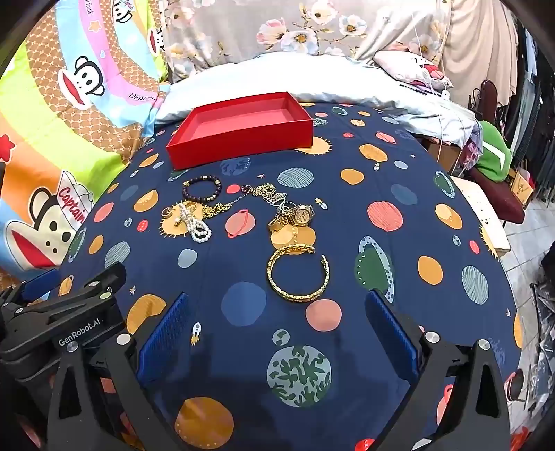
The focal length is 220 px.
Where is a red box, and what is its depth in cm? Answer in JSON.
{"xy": [234, 138], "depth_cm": 31.0}
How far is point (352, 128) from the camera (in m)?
0.394
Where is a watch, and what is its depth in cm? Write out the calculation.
Pixel: (299, 217)
Edge pixels: (270, 222), (314, 213)
Size in pixels = √((314 - 270)² + (222 - 213)²) = 45 px
Physical size ≈ 4.9 cm
Depth = focal length × physical size / size in pixels = 220 × 4.9 / 45 = 24.0 cm
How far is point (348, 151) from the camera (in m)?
0.330
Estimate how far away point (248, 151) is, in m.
0.330
